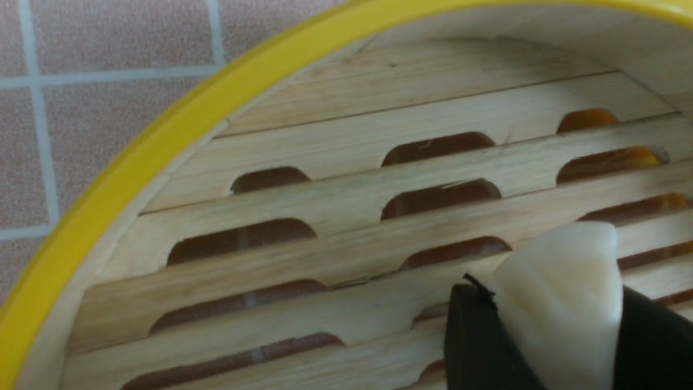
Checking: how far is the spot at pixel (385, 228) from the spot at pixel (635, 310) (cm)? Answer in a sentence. Taking depth into account, the spot at pixel (385, 228) and the spot at pixel (635, 310) are 6 cm apart.
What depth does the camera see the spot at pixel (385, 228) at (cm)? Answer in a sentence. From where the picture was taken, the spot at pixel (385, 228) is about 12 cm away.
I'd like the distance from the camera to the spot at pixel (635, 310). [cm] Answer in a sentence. The spot at pixel (635, 310) appears at a camera distance of 10 cm.
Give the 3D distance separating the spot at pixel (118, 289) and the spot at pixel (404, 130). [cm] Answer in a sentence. From the spot at pixel (118, 289) to the spot at pixel (404, 130) it is 8 cm.
